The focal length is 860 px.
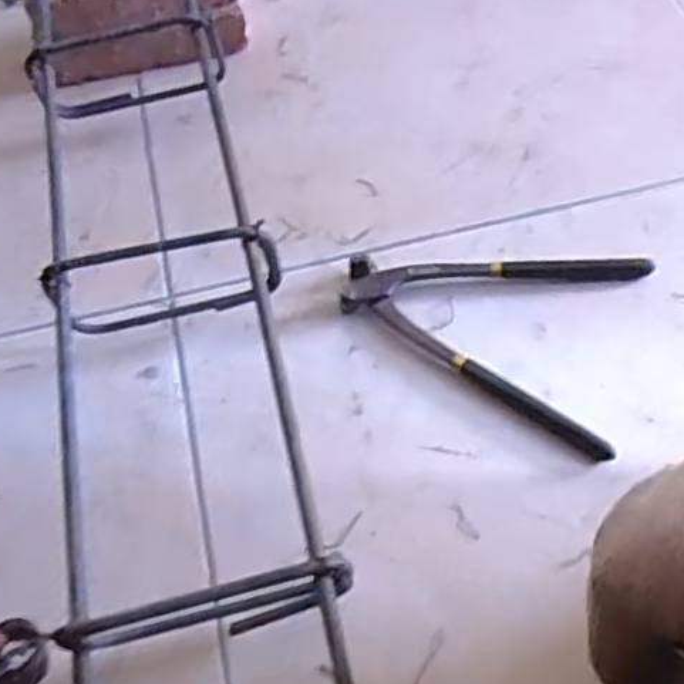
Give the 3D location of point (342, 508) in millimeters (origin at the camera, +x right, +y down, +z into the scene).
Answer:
(0, 101, 532)

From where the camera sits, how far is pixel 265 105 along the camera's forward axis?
2.364 ft

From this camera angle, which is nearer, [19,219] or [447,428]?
[447,428]

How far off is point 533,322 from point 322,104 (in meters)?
0.269

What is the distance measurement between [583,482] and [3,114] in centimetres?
53.9

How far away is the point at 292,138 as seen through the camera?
2.279 feet

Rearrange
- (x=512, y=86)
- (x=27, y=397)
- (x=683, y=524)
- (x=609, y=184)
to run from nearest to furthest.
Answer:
(x=683, y=524) → (x=27, y=397) → (x=609, y=184) → (x=512, y=86)

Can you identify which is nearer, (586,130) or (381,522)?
(381,522)

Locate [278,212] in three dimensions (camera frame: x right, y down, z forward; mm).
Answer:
(-48, -99, 657)

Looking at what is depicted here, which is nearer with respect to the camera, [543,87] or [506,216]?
[506,216]

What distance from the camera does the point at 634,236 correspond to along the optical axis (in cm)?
62.2

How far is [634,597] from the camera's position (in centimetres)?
36.1

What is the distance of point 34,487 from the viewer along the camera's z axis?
55.2 centimetres

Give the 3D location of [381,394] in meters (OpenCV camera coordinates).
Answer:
(0.026, 0.034, 0.569)

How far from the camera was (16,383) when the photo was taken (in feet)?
1.970

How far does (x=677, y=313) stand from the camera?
1.935 feet

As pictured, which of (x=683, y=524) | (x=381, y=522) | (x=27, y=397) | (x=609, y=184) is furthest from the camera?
(x=609, y=184)

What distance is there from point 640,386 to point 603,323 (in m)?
0.051

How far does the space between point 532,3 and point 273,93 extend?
0.261m

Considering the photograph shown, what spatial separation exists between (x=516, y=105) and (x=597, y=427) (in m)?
0.298

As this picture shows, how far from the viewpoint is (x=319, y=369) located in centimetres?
58.0

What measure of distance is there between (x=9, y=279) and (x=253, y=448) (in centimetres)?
23.5

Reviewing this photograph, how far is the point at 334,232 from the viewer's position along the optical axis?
2.117ft
